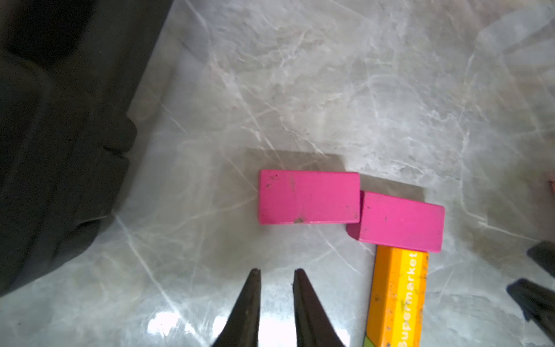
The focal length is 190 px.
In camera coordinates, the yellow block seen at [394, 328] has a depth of 12 centimeters.
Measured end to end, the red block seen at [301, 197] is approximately 6 centimeters.
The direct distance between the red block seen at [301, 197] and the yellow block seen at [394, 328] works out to 10 centimeters.
